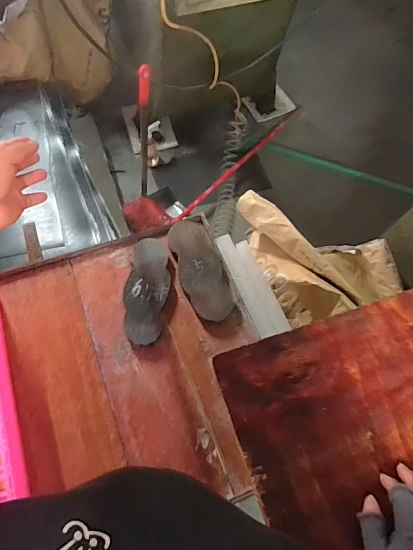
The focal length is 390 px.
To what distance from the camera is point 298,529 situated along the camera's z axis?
43.7 centimetres

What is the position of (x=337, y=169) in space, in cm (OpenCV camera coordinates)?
(48.4, -40.1, 147.9)

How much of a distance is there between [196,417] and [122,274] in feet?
0.957

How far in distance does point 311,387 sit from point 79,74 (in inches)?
70.24

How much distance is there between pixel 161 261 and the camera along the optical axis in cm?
74.3

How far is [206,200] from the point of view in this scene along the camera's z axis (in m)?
1.596

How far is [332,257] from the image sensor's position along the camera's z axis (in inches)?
44.93

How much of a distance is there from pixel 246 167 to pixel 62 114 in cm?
76.7

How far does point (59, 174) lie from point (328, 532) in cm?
122.4

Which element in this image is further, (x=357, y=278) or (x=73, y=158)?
(x=73, y=158)

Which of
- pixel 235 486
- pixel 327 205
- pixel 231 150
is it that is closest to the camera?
pixel 235 486

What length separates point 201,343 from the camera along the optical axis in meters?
0.720

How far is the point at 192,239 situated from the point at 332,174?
938 mm

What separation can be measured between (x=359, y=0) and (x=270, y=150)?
39.90 inches

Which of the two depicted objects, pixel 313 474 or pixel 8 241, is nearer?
pixel 313 474

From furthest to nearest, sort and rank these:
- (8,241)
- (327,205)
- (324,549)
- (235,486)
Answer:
(327,205) → (8,241) → (235,486) → (324,549)

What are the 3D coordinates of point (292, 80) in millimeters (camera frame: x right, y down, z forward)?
(426, -976, 1923)

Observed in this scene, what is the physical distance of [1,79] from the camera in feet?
4.839

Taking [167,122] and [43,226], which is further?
[167,122]

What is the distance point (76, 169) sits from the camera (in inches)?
52.52

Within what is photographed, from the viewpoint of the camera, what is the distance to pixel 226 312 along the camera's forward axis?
2.408ft

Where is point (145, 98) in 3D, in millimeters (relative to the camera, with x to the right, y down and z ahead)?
(-163, -463, 983)

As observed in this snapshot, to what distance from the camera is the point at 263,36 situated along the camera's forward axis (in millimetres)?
1339
